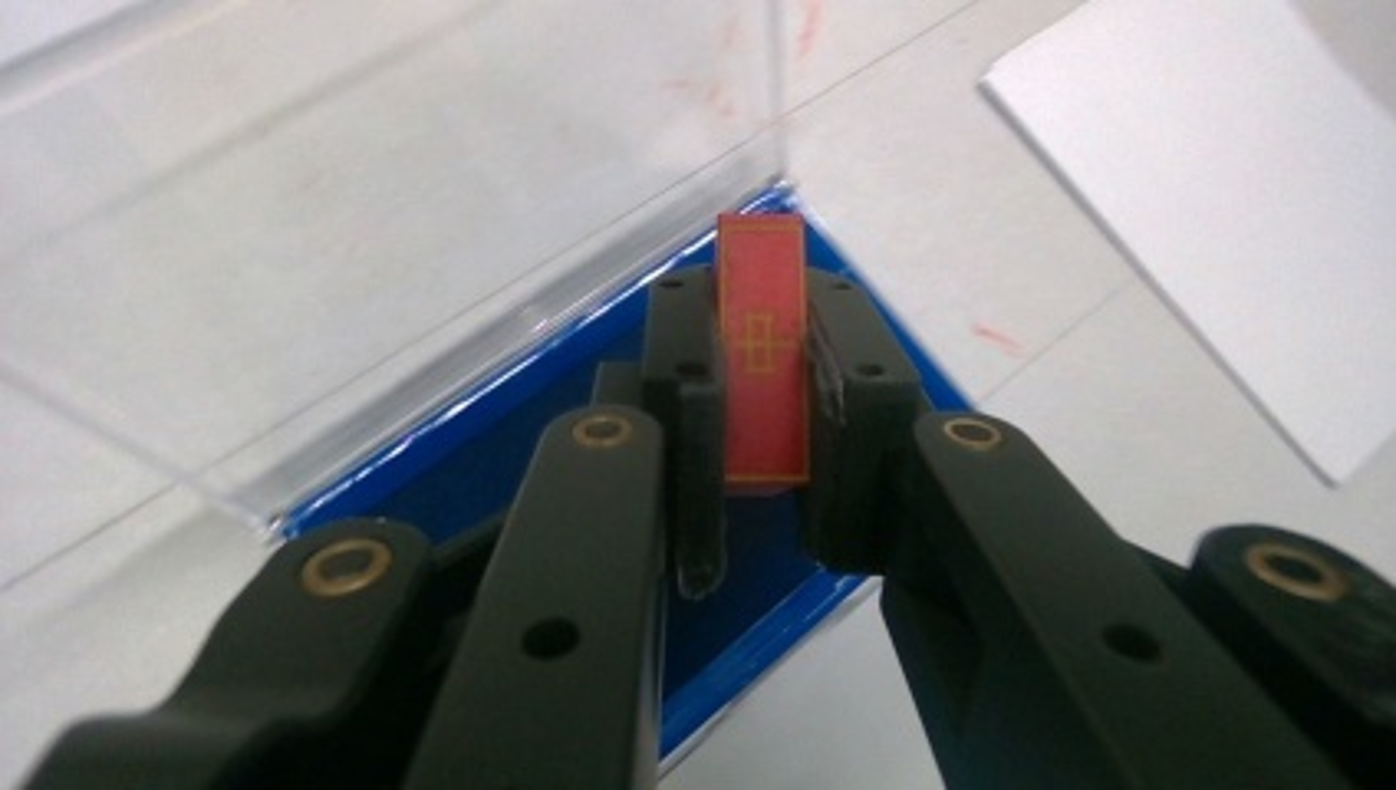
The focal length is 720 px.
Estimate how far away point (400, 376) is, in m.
0.165
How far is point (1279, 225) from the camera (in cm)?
20.1
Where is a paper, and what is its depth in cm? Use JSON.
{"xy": [1223, 199], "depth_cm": 20.1}
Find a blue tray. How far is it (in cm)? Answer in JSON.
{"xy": [498, 446], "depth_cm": 15.0}
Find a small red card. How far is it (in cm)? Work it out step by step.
Pixel: (765, 350)
Opposite edges: (762, 215), (762, 488)
Apparent size = 488 - 215 = 273 px
Physical size ≈ 3.9 cm
Distance = focal length × physical size / apparent size = 720 × 3.9 / 273 = 10.3 cm
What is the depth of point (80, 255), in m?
0.164
